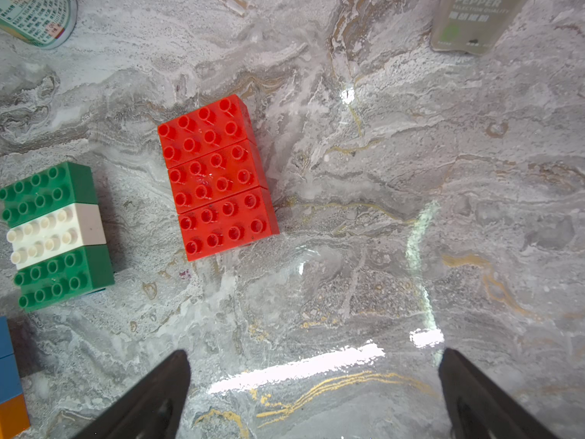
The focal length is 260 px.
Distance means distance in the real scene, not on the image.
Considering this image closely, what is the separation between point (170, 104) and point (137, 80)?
4.1 cm

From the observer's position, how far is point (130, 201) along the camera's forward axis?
247 mm

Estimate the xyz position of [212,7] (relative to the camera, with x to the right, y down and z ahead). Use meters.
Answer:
(-0.070, -0.175, 0.234)

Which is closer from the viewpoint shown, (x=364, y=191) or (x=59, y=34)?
(x=364, y=191)

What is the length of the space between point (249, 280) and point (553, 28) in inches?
11.30

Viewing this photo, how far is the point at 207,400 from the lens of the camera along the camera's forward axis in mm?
222

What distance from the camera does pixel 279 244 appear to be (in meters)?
0.213

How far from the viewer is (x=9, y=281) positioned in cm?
27.4

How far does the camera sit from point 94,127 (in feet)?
0.848

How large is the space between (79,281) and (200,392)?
0.406 ft

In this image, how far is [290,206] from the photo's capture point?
21.2cm

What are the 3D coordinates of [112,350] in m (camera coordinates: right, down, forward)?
(-0.159, 0.108, 0.245)

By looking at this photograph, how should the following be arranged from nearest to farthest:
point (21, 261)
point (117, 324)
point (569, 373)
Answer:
point (569, 373)
point (21, 261)
point (117, 324)

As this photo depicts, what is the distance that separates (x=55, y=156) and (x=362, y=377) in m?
0.335

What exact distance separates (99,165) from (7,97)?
131 millimetres

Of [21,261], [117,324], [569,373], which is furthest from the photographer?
[117,324]

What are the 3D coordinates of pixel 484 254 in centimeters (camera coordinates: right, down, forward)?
(13.9, 2.3, 17.7)

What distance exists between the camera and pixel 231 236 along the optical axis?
0.585 feet

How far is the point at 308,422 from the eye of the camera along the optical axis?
0.202m

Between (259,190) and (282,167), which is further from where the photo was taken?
(282,167)

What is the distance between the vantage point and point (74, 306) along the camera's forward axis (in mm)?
256

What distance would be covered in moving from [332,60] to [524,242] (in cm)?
19.2

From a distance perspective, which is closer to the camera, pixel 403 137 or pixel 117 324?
pixel 403 137
